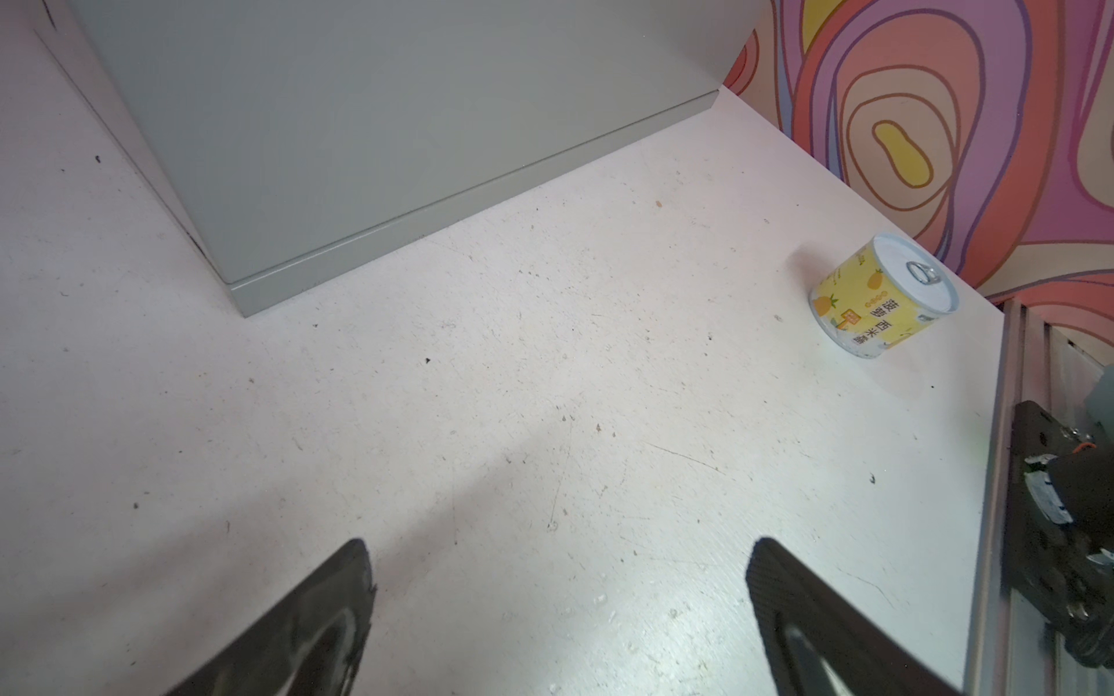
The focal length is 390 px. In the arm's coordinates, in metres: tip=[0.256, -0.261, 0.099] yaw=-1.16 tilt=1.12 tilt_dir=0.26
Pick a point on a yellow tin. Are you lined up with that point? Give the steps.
Yellow tin: pixel (888, 291)
Going straight down, the gripper lands at: (493, 600)
Gap right in the picture ≈ 0.261 m
Gap up in the picture ≈ 0.180 m
Picture right, in the arm's axes = (cos(yaw), sin(yaw)) = (cos(-1.16), sin(-1.16)) = (0.399, -0.917)
Picture up, in the arm's axes = (-sin(yaw), cos(yaw)) = (0.917, 0.399)
Move = gap right * picture right + gap up * picture up = 0.261 * (0.399, -0.917) + 0.180 * (0.917, 0.399) = (0.269, -0.168) m
New position = tip + move = (0.256, -0.261) + (0.269, -0.168) = (0.525, -0.429) m
Length of the move = sqrt(0.269^2 + (-0.168)^2) = 0.317 m
Lined up (within 0.02 m)? 0.317 >= 0.02, so no
